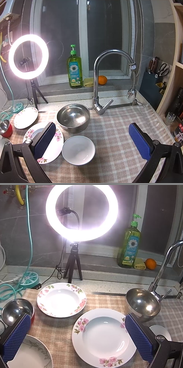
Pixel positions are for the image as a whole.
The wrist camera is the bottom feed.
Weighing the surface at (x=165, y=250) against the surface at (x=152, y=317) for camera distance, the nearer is the surface at (x=152, y=317).
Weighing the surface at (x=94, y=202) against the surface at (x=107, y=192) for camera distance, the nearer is the surface at (x=107, y=192).
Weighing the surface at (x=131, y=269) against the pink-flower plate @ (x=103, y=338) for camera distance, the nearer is the pink-flower plate @ (x=103, y=338).
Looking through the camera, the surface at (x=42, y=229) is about 46.5 cm away.
